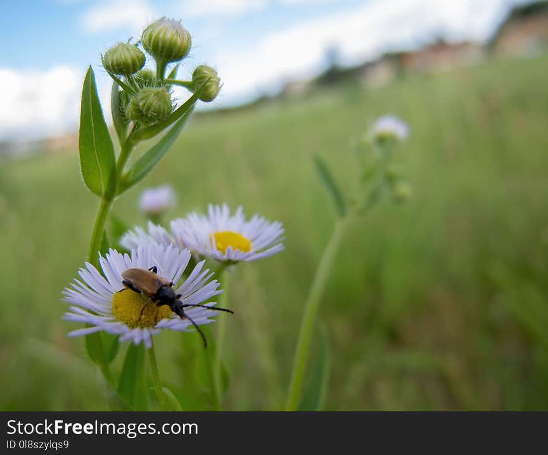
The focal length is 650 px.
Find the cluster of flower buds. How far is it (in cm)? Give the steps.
Pixel: (149, 82)
Opposite edges: (122, 87), (208, 66)
Apparent size = sqrt((208 - 122)^2 + (87 - 66)^2) = 89 px
Real size ≈ 1.0 cm
Depth = focal length * real size / apparent size = 650 * 1.0 / 89 = 7.3 cm
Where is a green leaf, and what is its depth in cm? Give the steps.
Pixel: (95, 142)
Opposite edges: (88, 68), (101, 194)
Apparent size = sqrt((101 - 88)^2 + (194 - 68)^2) = 127 px
Real size ≈ 1.5 cm
Depth = focal length * real size / apparent size = 650 * 1.5 / 127 = 7.7 cm
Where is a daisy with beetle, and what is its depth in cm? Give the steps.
Pixel: (142, 295)
Opposite edges: (65, 300), (220, 290)
Apparent size = sqrt((220 - 65)^2 + (300 - 290)^2) = 155 px
Real size ≈ 1.8 cm
Depth = focal length * real size / apparent size = 650 * 1.8 / 155 = 7.5 cm
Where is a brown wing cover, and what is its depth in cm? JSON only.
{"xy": [144, 280], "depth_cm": 7.3}
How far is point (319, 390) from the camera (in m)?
0.093
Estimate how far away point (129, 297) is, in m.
0.076
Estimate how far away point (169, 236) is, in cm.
8.2
